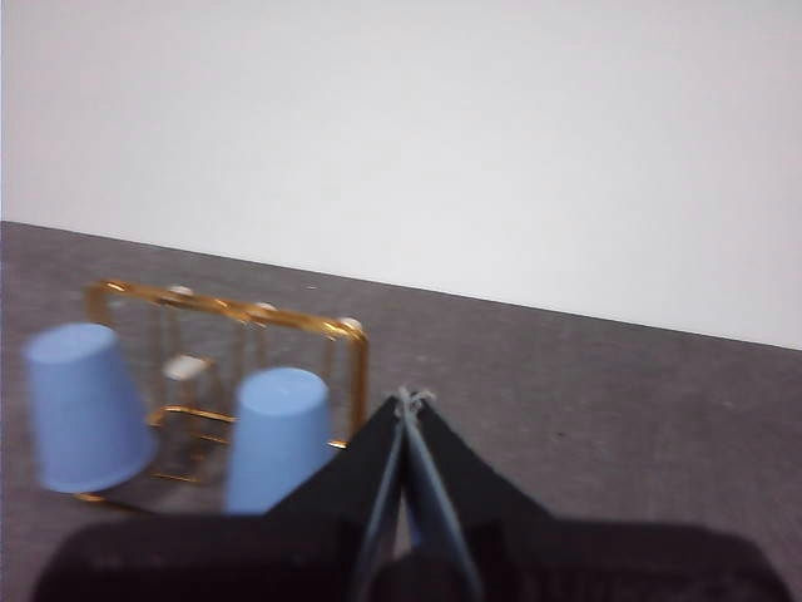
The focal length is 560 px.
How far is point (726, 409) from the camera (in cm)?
63.5
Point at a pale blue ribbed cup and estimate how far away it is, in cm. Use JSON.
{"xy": [93, 438], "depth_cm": 40.8}
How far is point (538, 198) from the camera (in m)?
0.77
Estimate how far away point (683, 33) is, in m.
0.65
